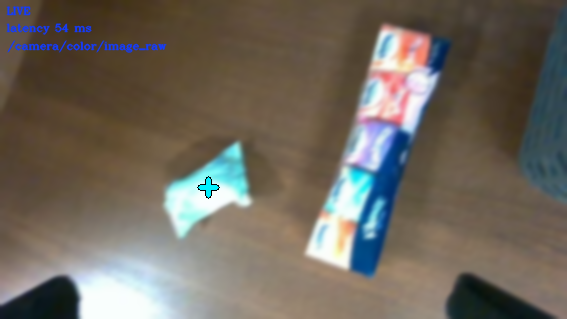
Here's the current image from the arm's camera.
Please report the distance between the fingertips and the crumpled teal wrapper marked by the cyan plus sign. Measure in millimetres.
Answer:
approx. 338 millimeters
